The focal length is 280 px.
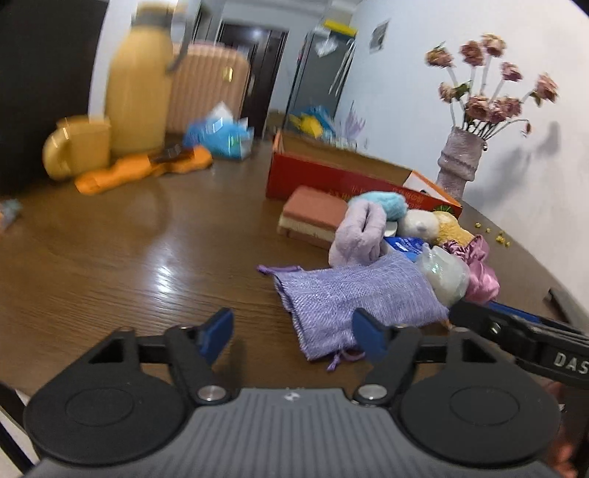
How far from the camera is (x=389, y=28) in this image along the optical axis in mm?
1661

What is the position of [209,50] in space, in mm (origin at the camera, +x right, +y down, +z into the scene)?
(-199, -460, 507)

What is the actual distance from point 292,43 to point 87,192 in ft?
15.90

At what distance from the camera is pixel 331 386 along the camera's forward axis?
0.15 m

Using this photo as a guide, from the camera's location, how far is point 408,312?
194 mm

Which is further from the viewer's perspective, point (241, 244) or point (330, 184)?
point (330, 184)

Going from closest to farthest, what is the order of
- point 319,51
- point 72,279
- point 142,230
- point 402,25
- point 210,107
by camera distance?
point 72,279 < point 142,230 < point 210,107 < point 402,25 < point 319,51

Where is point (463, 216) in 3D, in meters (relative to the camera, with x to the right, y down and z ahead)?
(0.470, -0.080, 0.658)

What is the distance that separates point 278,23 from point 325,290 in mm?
5048

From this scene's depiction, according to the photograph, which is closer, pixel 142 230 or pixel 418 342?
pixel 418 342

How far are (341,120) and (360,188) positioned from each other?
8.607 ft

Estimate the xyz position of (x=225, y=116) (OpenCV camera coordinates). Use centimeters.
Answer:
(-14.5, -27.3, 52.5)

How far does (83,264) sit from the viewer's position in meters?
0.18

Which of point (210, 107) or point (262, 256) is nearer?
point (262, 256)

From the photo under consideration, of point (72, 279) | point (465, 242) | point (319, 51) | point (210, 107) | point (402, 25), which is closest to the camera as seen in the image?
point (72, 279)

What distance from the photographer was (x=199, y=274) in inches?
8.46

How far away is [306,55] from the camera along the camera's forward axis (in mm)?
2551

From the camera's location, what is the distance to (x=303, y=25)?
3570 millimetres

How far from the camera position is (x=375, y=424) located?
0.155 ft

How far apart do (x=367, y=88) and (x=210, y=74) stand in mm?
2019

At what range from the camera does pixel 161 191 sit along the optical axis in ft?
1.07

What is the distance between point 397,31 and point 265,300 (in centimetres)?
230.0

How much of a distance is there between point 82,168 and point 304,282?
36.6 cm
